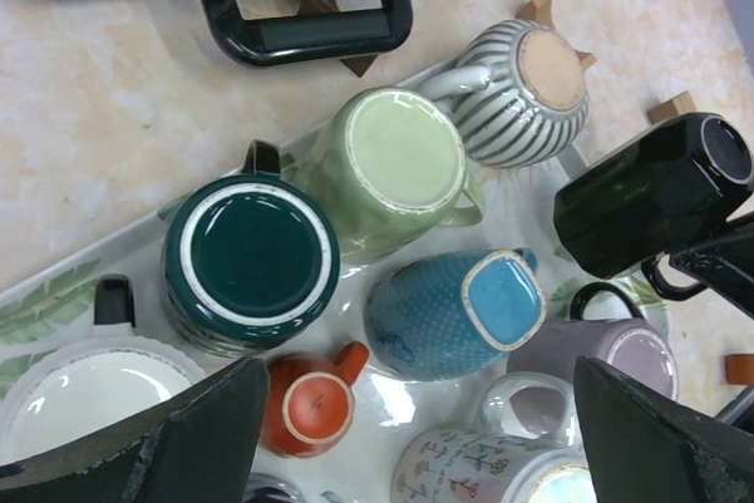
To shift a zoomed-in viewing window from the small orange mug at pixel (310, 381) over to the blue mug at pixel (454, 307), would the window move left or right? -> right
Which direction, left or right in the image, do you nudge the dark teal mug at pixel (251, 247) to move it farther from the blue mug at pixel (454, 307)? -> left
